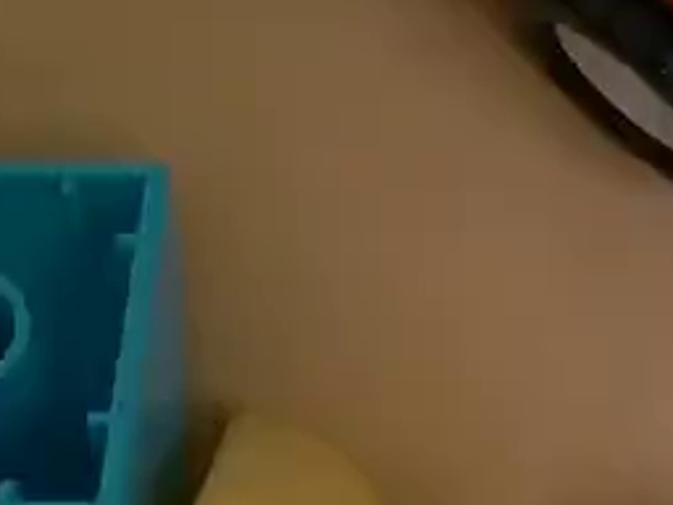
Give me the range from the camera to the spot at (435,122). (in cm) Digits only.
9.8
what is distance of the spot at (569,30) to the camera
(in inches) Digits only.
3.1
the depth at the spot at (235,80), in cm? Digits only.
9.8
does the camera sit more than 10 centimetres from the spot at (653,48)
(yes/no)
No
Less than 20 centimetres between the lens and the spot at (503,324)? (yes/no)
Yes
